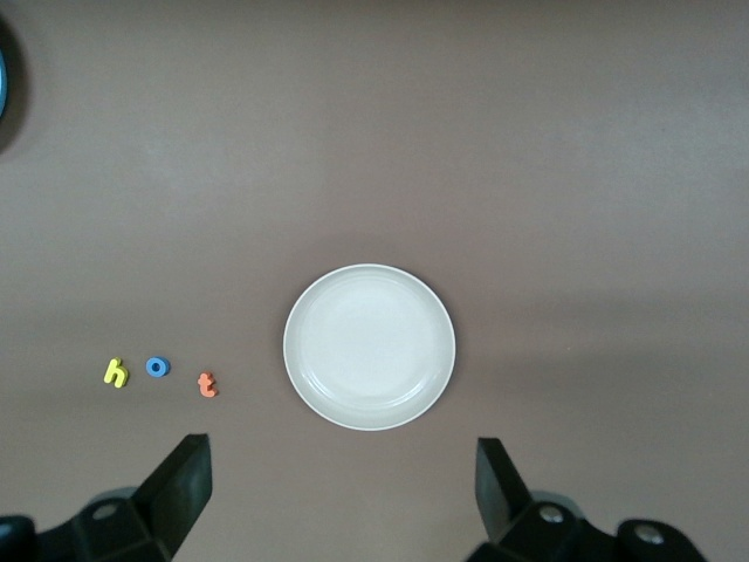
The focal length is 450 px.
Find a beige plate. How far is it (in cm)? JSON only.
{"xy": [370, 348], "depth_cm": 54.2}
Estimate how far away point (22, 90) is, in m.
0.518
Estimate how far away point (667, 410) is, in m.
0.538
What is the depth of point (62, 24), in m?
0.505
